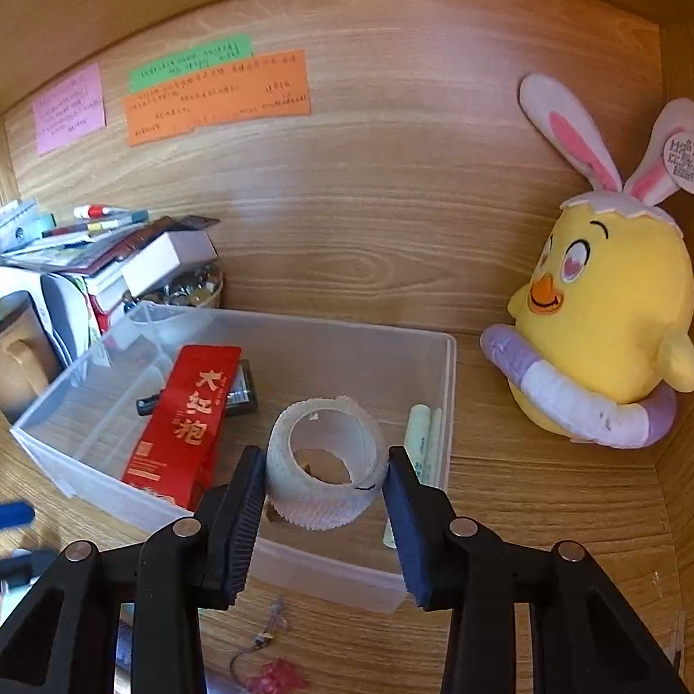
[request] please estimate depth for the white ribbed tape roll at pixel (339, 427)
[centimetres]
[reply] 12.3 centimetres
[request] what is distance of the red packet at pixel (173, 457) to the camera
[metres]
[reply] 0.212 metres
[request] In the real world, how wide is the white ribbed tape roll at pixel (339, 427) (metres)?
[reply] 0.037 metres
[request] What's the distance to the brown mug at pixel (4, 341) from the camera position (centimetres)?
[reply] 23.3 centimetres
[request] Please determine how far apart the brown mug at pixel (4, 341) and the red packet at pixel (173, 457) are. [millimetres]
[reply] 202 millimetres
